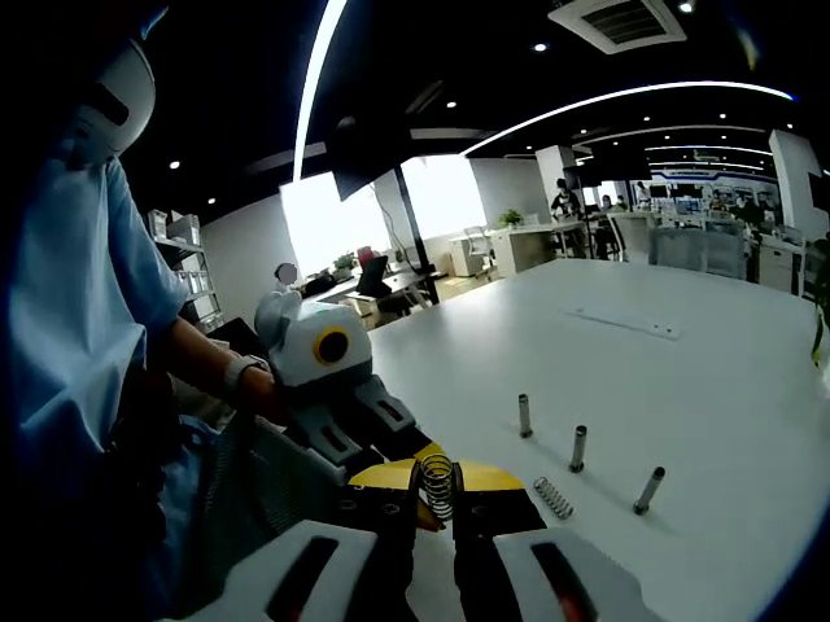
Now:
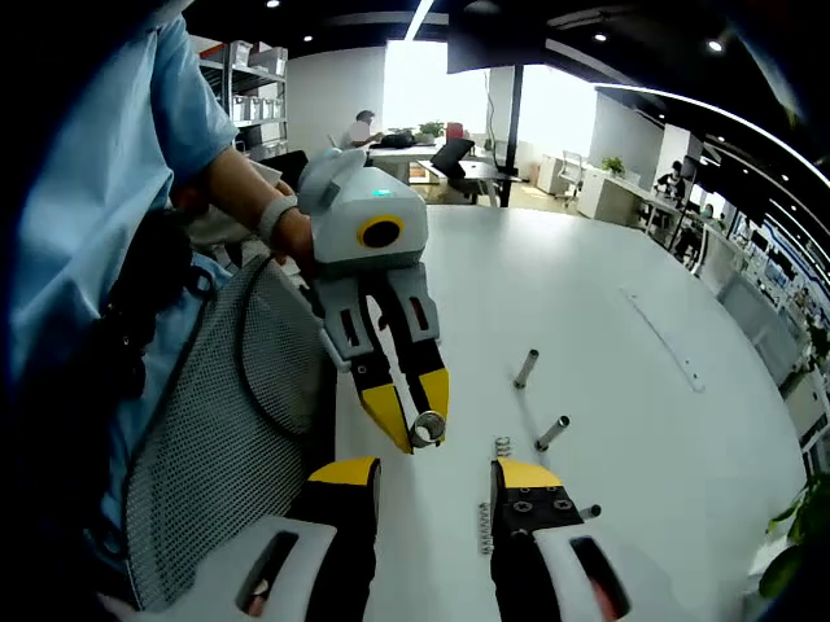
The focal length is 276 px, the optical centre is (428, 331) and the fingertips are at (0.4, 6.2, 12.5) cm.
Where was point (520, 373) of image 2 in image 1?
[522, 423]
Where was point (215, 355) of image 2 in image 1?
[229, 505]
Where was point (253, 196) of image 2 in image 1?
[213, 360]
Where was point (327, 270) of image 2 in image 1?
[298, 398]
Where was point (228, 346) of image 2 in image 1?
[239, 496]
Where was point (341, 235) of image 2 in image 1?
[301, 356]
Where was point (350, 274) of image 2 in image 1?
[319, 399]
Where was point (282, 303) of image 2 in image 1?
[273, 451]
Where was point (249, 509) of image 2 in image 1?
out of view
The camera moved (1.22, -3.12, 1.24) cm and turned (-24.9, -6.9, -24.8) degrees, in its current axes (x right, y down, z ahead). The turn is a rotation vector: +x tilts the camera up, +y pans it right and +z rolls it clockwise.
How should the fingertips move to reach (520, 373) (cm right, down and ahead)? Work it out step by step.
Same point in image 1: (522, 423)
Lens distortion: too large to triangulate
Estimated depth ≈ 30.2 cm
Right of the camera ≈ 10.6 cm
Down from the camera ≈ 4.8 cm
From the fingertips = (right, down, depth) - fingertips = (10.6, 4.8, 30.2) - (0.4, 6.2, 12.5) = (10.2, -1.4, 17.7) cm
Between the fingers? no
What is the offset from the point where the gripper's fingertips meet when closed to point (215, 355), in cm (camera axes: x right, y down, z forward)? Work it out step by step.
Same point in image 1: (229, 505)
Lens distortion: too large to triangulate
Estimated depth ≈ 18.9 cm
Right of the camera ≈ -18.6 cm
Down from the camera ≈ 2.1 cm
From the fingertips = (right, down, depth) - fingertips = (-18.6, 2.1, 18.9) - (0.4, 6.2, 12.5) = (-19.0, -4.1, 6.4) cm
Between the fingers? no
